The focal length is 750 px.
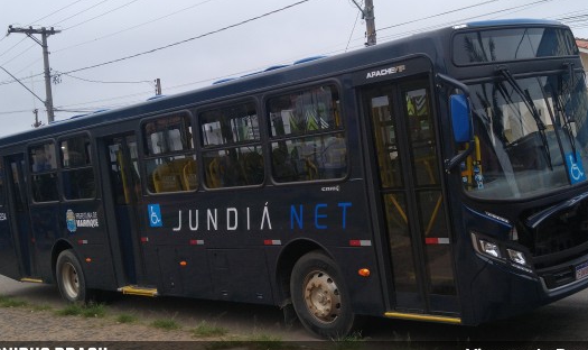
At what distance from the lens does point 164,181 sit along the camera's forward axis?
34.0ft

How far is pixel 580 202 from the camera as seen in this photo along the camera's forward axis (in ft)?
22.8

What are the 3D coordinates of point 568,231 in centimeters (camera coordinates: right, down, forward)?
(261, 54, 715)

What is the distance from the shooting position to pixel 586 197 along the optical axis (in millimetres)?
6924

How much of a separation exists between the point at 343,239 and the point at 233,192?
1882 mm

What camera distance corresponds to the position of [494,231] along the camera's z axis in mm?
6662

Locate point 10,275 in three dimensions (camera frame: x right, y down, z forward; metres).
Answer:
(-5.34, 1.89, 14.28)

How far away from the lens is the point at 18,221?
13798 millimetres

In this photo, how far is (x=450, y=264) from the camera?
690 centimetres

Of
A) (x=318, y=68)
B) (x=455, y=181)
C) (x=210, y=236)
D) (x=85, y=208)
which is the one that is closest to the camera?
(x=455, y=181)

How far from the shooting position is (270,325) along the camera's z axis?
9.52m

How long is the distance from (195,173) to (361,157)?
9.53ft

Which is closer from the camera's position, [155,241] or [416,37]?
[416,37]

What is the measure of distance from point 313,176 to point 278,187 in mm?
566

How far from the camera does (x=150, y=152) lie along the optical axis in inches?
416

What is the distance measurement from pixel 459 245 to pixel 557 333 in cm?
172

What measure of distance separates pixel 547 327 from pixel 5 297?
31.0 ft

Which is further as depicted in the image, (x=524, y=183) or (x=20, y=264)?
(x=20, y=264)

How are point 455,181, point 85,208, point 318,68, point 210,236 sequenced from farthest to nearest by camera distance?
1. point 85,208
2. point 210,236
3. point 318,68
4. point 455,181

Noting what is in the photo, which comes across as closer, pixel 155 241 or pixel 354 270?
pixel 354 270

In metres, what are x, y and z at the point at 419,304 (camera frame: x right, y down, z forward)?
(1.20, 1.24, 7.25)

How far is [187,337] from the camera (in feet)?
29.4

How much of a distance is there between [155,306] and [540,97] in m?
7.18
